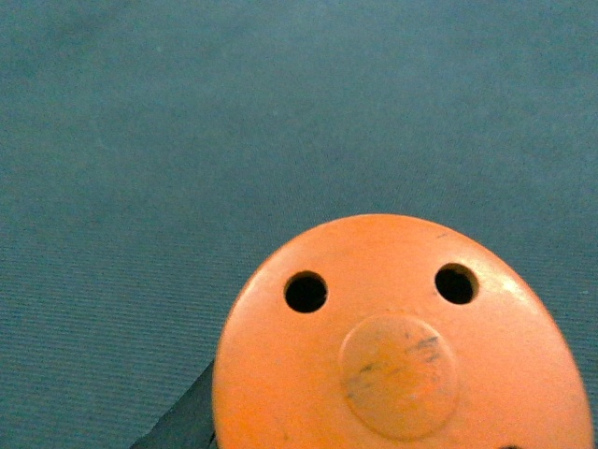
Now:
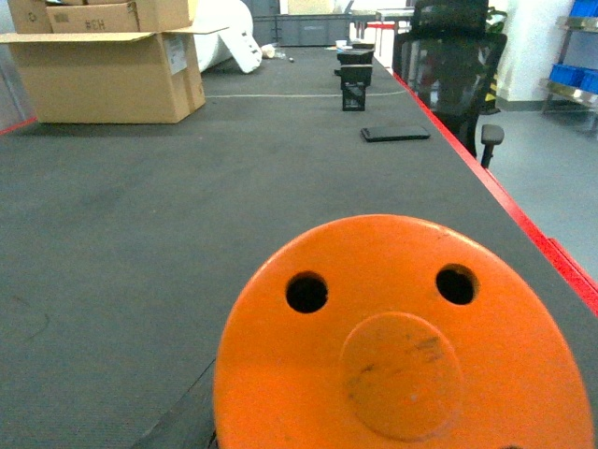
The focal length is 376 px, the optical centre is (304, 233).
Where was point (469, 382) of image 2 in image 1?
moved
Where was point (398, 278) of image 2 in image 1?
moved
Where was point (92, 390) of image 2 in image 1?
[53, 416]
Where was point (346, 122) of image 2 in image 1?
out of view
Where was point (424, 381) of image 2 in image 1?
moved
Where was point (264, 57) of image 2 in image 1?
out of view
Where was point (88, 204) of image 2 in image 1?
[70, 38]
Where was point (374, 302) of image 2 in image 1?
moved
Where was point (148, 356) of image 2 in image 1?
[164, 341]
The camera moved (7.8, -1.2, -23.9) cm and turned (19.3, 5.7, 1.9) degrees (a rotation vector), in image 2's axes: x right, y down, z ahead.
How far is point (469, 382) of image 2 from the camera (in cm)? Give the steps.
In image 1: it moved, so can't triangulate
Depth ≈ 7.5 cm
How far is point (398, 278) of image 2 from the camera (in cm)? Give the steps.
In image 1: it moved, so can't triangulate
Depth ≈ 8.5 cm
